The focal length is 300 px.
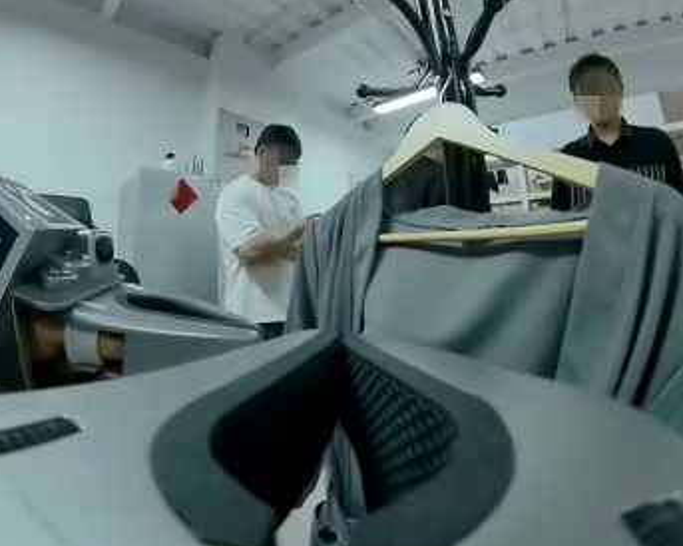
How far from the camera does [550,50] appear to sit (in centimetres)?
195.1

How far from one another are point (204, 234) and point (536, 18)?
2984mm

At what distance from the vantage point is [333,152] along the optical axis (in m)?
3.226

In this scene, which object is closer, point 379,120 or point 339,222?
point 339,222

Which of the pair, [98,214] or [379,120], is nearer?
[98,214]

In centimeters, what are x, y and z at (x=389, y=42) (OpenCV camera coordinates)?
(43.4, -196.8, 207.5)

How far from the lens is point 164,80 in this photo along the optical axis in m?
1.707

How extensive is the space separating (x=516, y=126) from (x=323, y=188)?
2446 millimetres

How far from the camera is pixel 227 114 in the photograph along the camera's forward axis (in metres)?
2.001

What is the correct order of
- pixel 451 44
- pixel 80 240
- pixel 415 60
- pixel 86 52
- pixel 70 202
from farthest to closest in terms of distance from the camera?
pixel 415 60
pixel 86 52
pixel 70 202
pixel 451 44
pixel 80 240

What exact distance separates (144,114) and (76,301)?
7.386 ft

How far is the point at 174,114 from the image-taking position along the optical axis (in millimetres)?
1826

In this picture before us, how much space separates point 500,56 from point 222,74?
8.633ft

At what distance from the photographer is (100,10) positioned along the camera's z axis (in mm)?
1178

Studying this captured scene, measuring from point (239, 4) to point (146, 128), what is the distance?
3.787 feet

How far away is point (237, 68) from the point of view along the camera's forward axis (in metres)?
1.988

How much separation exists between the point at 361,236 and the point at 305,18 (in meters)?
2.380

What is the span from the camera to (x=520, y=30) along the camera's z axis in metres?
1.766

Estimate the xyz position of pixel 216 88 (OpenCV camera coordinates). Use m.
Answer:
(-0.989, -1.360, 1.892)

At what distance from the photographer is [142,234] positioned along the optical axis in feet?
4.469

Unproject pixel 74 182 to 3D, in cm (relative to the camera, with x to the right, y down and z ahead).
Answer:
(-165.7, -44.6, 143.4)

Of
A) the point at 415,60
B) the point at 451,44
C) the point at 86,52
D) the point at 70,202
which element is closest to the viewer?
the point at 451,44

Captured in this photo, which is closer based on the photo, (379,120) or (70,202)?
(70,202)
